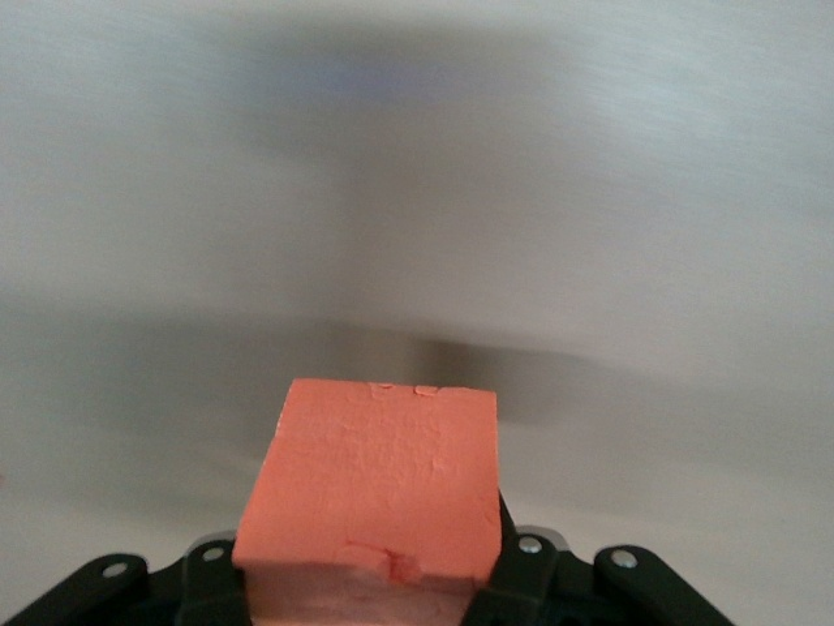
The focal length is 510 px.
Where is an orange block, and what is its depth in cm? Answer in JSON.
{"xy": [372, 521], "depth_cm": 11.4}
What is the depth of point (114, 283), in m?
0.195
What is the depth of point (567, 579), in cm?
10.6
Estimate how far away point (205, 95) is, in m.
0.162
